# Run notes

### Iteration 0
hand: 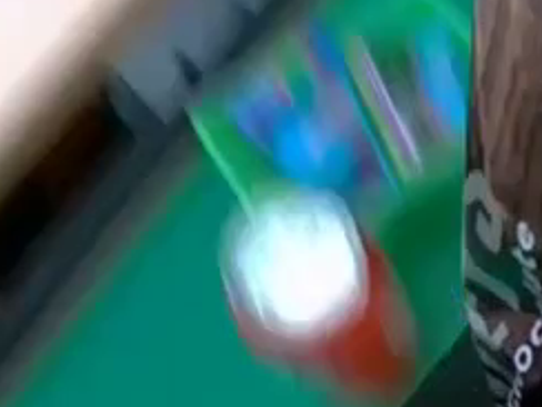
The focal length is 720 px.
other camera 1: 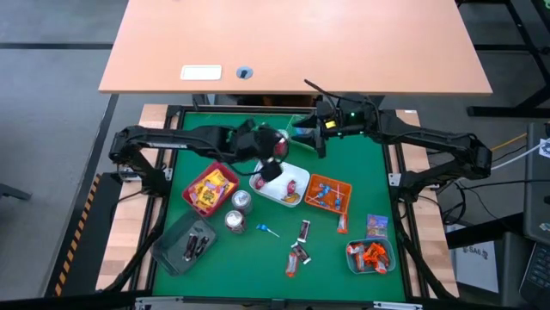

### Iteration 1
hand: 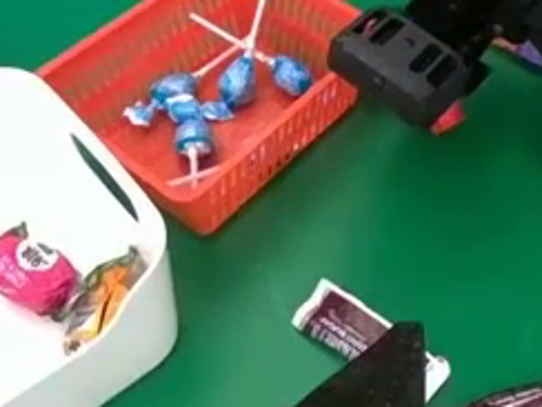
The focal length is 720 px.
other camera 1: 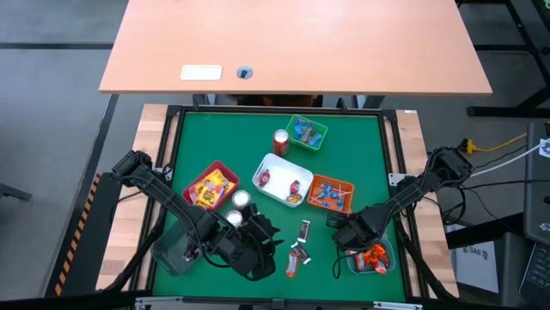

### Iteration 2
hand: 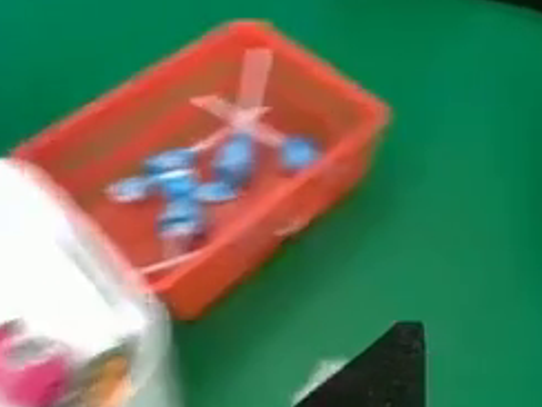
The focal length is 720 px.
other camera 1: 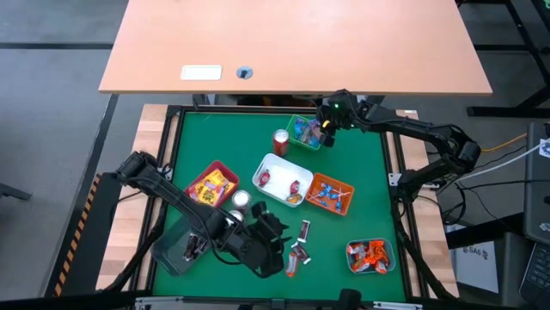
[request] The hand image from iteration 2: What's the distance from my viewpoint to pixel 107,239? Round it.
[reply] 41 cm
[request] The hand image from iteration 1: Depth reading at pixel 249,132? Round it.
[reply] 42 cm
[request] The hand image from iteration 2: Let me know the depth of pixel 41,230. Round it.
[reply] 35 cm
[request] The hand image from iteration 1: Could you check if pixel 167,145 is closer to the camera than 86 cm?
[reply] yep
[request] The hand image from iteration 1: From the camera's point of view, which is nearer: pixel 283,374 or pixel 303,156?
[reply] pixel 283,374
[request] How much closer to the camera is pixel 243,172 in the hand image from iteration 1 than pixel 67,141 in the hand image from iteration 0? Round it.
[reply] 15 cm
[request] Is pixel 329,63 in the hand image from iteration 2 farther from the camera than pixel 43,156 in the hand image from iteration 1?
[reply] yep
